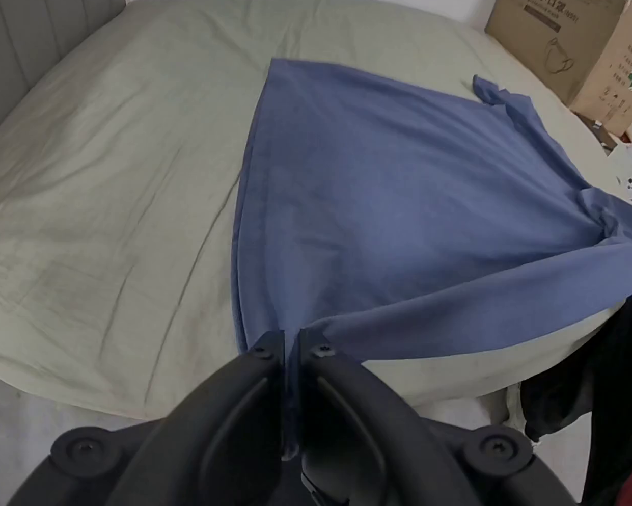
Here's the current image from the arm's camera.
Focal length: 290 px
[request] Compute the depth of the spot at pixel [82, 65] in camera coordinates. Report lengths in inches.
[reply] 14.6 in from the camera.
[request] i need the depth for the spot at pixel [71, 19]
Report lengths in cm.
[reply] Looks like 36.8 cm.
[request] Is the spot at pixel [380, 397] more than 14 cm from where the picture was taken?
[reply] no
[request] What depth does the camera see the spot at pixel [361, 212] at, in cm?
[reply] The spot at pixel [361, 212] sits about 27.8 cm away.
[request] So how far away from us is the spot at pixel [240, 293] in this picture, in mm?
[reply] About 228 mm.
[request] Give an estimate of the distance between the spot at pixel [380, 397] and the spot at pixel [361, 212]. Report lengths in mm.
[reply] About 222 mm apart.
